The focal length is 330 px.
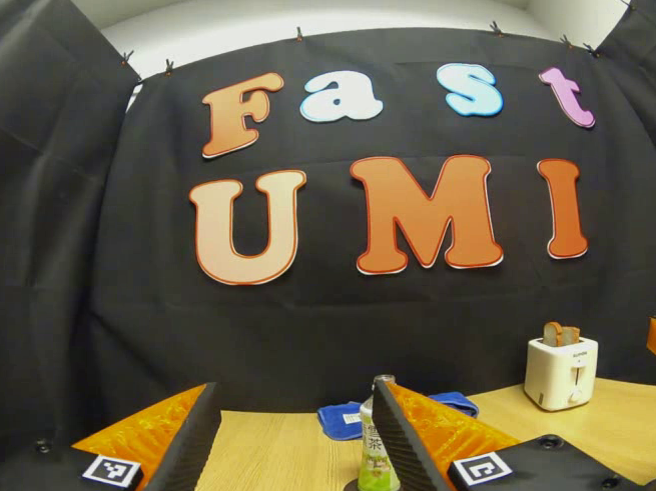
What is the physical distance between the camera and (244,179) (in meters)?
0.81

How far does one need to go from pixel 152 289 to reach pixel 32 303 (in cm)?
32.6

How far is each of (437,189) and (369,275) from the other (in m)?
0.29

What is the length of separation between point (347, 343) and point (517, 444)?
2.120 ft

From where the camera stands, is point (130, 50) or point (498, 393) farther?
point (130, 50)

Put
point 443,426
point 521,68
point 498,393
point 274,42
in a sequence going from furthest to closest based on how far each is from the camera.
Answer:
point 274,42 → point 521,68 → point 498,393 → point 443,426

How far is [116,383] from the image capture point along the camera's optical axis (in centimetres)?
63.4

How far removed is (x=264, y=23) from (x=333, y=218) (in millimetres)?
1235

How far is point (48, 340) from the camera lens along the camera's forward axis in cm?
47.8

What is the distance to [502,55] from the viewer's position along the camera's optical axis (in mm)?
877

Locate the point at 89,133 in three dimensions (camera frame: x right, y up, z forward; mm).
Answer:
(-765, 430, 773)

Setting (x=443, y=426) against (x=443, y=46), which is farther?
(x=443, y=46)

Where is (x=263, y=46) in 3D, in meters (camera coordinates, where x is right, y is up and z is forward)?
(-0.235, 0.940, 1.065)

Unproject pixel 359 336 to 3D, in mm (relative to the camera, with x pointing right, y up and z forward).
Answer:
(73, -231, 689)

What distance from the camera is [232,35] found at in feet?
3.79

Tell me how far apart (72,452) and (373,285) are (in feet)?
2.21

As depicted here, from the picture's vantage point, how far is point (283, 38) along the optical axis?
1103 mm

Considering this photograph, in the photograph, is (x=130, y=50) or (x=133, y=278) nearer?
(x=133, y=278)

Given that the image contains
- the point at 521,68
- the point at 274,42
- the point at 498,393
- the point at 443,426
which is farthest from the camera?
the point at 274,42

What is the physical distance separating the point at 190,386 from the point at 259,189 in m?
0.61

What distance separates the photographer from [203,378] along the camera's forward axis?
686 mm

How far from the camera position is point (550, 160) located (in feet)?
2.39

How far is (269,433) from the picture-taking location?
22.07 inches
